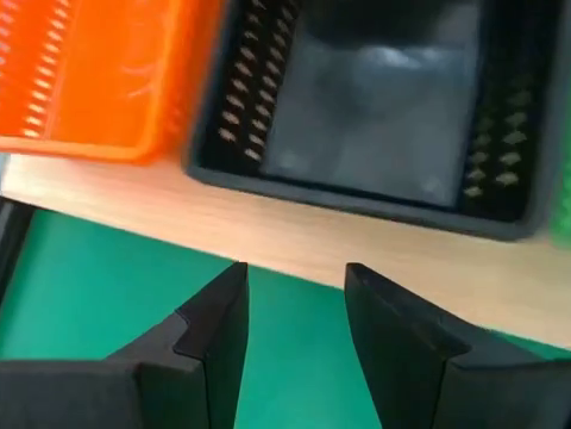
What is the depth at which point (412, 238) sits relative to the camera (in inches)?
6.83

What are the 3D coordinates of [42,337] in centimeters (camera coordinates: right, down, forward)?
(-16.4, 8.3, 24.6)

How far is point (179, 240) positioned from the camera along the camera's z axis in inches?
7.64

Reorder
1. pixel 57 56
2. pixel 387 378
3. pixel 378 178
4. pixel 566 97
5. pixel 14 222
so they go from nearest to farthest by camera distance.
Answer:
1. pixel 387 378
2. pixel 566 97
3. pixel 378 178
4. pixel 57 56
5. pixel 14 222

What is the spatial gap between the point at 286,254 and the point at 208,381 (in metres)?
0.122

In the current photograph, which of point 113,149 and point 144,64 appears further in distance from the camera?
point 144,64

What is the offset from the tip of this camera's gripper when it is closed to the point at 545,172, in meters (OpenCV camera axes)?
(0.073, -0.033, 0.007)

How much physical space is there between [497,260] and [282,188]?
9.9 cm

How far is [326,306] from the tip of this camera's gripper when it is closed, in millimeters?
113

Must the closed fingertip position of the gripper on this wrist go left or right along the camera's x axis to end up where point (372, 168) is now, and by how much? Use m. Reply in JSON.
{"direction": "right", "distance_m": 0.036}

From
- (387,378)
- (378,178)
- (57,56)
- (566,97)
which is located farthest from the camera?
(57,56)

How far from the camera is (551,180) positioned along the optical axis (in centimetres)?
11.6

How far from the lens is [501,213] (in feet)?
0.433

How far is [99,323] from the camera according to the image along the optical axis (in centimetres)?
24.1

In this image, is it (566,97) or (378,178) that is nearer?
(566,97)

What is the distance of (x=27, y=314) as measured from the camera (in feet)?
0.825

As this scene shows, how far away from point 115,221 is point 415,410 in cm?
17.9

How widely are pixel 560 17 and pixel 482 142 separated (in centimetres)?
4.9

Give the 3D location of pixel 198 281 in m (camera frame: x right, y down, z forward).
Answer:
(-0.054, 0.041, 0.233)

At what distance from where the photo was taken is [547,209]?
11.5cm

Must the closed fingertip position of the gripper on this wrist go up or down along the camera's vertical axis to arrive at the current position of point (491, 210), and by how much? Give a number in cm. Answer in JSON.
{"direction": "up", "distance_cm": 2.2}

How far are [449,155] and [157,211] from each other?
143 millimetres

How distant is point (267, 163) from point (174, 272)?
9.9cm

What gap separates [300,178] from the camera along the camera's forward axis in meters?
0.183

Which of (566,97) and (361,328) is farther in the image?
(566,97)

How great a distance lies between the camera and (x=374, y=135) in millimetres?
181

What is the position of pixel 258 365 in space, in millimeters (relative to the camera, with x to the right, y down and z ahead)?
(-16, 86, 218)
